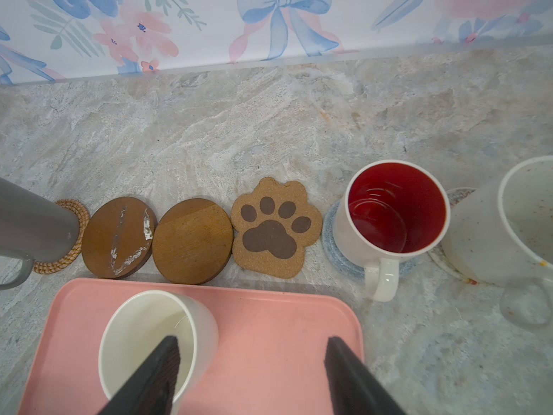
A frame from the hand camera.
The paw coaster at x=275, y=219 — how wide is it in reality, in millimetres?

114 mm

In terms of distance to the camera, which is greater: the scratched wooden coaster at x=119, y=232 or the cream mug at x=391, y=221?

the scratched wooden coaster

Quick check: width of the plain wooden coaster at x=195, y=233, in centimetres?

10.7 cm

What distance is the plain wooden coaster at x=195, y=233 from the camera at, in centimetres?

31.4 cm

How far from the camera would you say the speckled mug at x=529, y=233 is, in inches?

9.5 in

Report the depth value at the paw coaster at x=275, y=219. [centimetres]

30.7 cm

